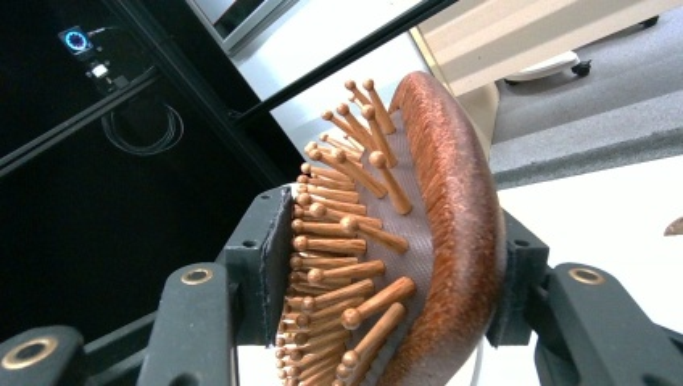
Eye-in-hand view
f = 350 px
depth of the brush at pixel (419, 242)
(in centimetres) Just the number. 9
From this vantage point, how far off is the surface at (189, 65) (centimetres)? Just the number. 129
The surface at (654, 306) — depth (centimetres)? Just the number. 18
